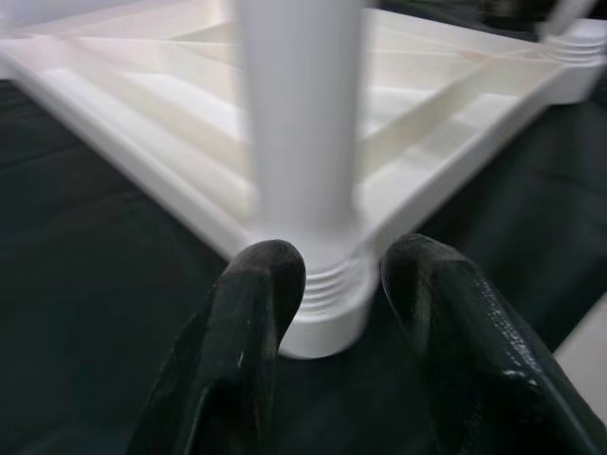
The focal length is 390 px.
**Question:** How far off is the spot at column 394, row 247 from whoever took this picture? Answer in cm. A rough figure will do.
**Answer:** around 10 cm

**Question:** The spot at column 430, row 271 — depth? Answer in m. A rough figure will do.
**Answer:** around 0.08 m

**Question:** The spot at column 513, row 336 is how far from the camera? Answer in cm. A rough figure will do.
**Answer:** around 6 cm

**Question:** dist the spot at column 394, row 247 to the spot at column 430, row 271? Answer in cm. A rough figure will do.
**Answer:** around 2 cm

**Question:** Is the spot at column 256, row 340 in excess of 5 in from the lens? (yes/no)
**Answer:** no

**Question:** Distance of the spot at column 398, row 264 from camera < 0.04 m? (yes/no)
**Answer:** no

